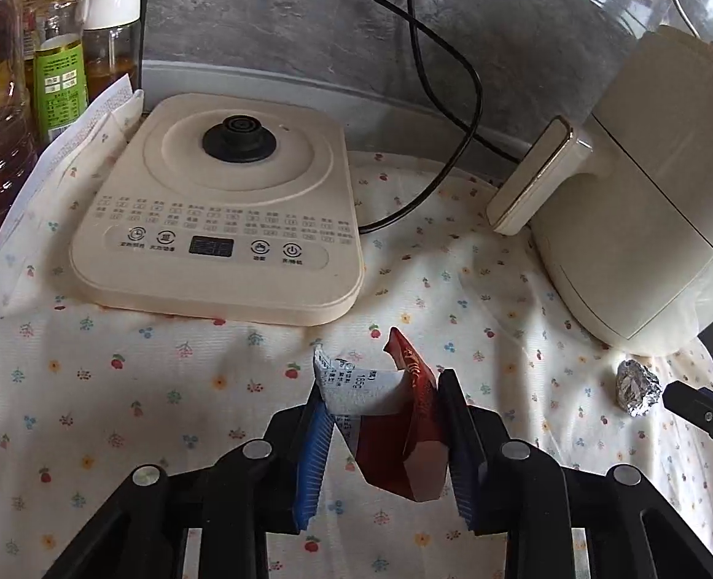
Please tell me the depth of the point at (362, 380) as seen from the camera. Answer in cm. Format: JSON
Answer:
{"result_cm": 10.2}
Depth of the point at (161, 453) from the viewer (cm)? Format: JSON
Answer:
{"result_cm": 14.2}
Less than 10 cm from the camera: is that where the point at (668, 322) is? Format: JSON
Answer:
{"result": false}
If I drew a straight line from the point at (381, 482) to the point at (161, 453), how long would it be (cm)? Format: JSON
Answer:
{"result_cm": 10.5}
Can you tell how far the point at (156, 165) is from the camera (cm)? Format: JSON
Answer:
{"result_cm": 21.8}
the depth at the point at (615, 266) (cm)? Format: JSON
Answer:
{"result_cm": 23.2}
